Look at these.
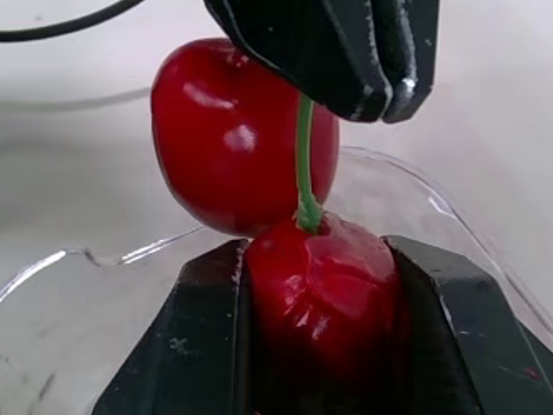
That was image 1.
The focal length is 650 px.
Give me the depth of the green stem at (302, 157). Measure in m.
approx. 0.088 meters
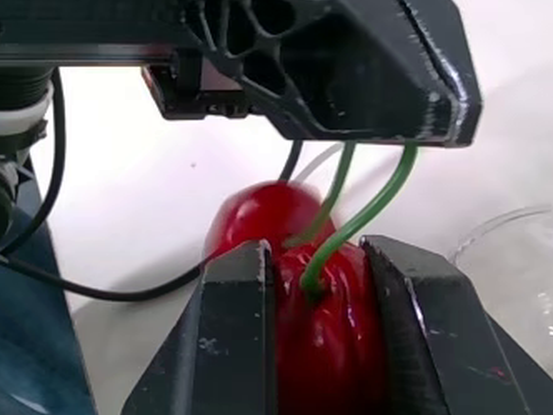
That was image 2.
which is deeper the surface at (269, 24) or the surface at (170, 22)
the surface at (170, 22)
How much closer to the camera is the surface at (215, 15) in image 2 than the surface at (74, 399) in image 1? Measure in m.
0.121 meters
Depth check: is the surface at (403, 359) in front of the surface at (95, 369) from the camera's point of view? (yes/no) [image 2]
yes
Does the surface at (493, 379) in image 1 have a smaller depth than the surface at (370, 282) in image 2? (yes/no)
yes
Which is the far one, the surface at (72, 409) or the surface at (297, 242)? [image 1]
the surface at (72, 409)
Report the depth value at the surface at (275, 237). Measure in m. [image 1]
approx. 0.086 meters
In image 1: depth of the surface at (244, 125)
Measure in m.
approx. 0.089 meters
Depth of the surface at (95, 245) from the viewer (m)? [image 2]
approx. 0.386 meters
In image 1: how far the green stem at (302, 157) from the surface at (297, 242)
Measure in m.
approx. 0.012 meters
